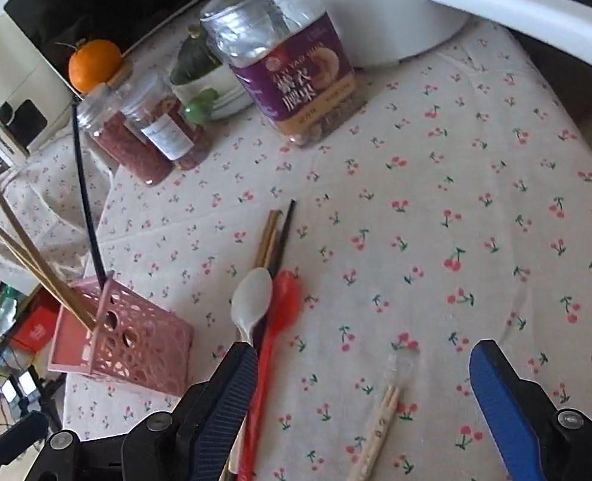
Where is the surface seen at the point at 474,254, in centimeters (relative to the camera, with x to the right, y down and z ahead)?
(11.9, 0.9, 22.7)

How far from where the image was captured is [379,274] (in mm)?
256

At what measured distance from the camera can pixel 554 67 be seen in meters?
0.425

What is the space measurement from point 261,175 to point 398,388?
24.4cm

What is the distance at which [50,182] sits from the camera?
599 millimetres

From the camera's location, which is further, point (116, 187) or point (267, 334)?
point (116, 187)

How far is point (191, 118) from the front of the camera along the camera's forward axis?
0.386 metres

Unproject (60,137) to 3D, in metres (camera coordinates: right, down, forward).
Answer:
(-0.459, -0.194, 0.586)

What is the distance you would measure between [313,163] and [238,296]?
0.471ft

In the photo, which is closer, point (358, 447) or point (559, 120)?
point (358, 447)

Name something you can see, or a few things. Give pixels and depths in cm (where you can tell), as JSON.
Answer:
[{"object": "red spoon", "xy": [259, 384]}, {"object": "white spoon", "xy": [251, 298], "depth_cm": 27.6}, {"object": "pink perforated basket", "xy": [122, 344], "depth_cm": 24.2}, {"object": "large nut jar", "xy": [291, 63], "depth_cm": 28.8}]

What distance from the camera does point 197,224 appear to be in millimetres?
380

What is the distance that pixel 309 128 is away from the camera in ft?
1.114

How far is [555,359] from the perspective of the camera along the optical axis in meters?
0.167

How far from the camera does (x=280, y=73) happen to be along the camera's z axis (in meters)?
0.288

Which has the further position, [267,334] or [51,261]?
[51,261]

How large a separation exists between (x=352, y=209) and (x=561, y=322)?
0.180 m
